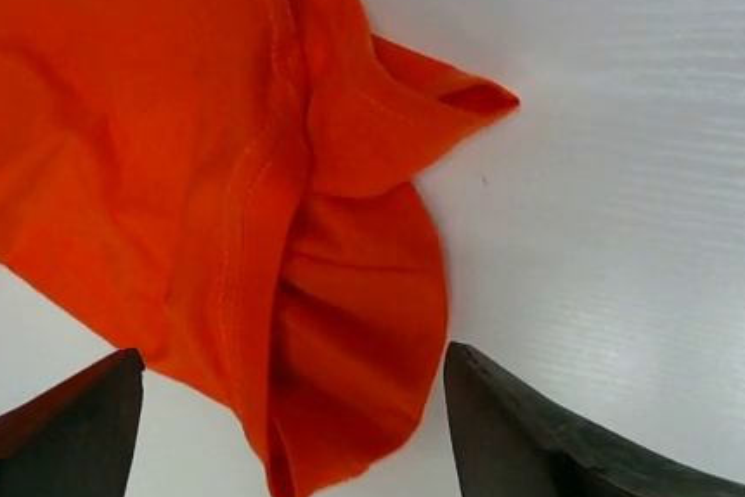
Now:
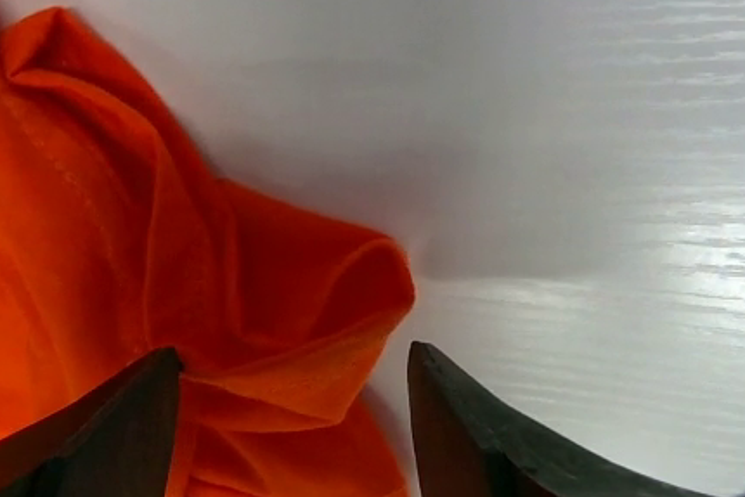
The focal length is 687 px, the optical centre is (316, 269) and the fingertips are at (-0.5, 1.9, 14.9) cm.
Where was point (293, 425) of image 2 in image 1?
[373, 191]
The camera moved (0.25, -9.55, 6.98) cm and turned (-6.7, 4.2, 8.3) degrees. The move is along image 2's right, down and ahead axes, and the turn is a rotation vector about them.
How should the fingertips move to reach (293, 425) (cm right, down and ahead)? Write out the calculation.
In image 1: (373, 191)
Lens distortion: small
Without the rotation = (373, 191) rotated by (6.7, -4.2, -8.3) degrees = (305, 105)
Disparity in y = 105 - 425 = -320 px
Pixels from centre = 105 - 269 = -164 px
Depth = (focal length * move down - pixels from centre * move ahead) / disparity = (687 * (-9.55) - (-164) * 6.98) / (-320) = (-6560.85 - (-1144.72)) / (-320) = -5416.13 / (-320) = 16.9 cm
Right of the camera = (x - centre x) * depth / focal length = (293 - 316) * 16.9 / 687 = -0.6 cm
Down from the camera = (y - centre y) * depth / focal length = (425 - 269) * 16.9 / 687 = 3.8 cm
From the fingertips = (right, down, depth) - fingertips = (-0.6, 3.8, 16.9) - (-0.5, 1.9, 14.9) = (-0.1, 1.9, 2.0) cm
If I closed now, would that point be between the fingertips? no
